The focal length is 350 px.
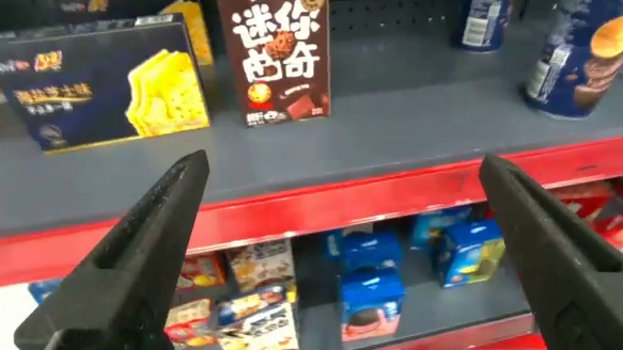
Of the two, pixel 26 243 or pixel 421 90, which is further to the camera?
pixel 421 90

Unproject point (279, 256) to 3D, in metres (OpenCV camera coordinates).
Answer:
(-0.049, 0.126, 0.542)

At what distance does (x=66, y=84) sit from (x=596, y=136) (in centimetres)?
48.3

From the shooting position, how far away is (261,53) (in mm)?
309

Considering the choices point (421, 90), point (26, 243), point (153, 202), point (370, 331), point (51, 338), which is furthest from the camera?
point (370, 331)

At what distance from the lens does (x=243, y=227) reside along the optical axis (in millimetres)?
293

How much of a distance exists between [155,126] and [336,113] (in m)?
0.179

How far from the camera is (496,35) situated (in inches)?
17.96

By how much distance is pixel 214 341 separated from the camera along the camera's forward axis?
1.994 feet

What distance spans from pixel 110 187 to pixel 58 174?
5.8cm

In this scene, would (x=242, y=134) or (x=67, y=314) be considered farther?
(x=242, y=134)

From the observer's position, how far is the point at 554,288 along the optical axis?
3.22 inches

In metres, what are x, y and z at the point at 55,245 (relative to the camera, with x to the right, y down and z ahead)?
(-0.197, 0.055, 0.272)

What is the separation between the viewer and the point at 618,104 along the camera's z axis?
1.236 feet

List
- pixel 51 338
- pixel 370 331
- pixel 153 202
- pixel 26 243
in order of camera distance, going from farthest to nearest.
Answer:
pixel 370 331 → pixel 26 243 → pixel 153 202 → pixel 51 338

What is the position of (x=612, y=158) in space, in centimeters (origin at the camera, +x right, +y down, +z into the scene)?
(29.6, -1.6, 34.2)

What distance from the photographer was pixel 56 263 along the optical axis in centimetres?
27.5

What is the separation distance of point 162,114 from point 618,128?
442mm

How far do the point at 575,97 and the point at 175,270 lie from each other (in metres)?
0.398

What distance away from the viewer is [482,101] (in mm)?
385

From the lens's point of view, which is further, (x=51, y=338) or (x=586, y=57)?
(x=586, y=57)

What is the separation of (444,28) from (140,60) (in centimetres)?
44.3

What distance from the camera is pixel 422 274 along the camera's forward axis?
64.7 cm
